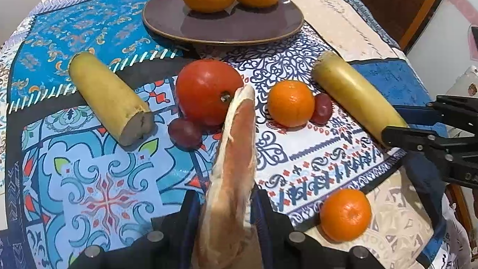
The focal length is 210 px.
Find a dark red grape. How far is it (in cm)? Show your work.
Pixel: (185, 133)
Opposite edges: (168, 126), (202, 144)
Apparent span = √((202 − 168)² + (144 − 126)²) = 38 px
Physical span ≈ 2.7 cm
Distance from the camera = focal length × physical span / apparent span = 210 × 2.7 / 38 = 14.9 cm
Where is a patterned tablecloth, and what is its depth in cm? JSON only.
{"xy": [103, 196], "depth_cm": 12.3}
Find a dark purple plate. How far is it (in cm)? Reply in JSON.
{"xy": [207, 25], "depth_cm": 21.6}
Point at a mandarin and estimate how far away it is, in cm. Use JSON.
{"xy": [291, 104], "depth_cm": 14.7}
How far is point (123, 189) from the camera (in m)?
0.129
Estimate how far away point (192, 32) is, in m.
0.204
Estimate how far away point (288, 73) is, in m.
0.197
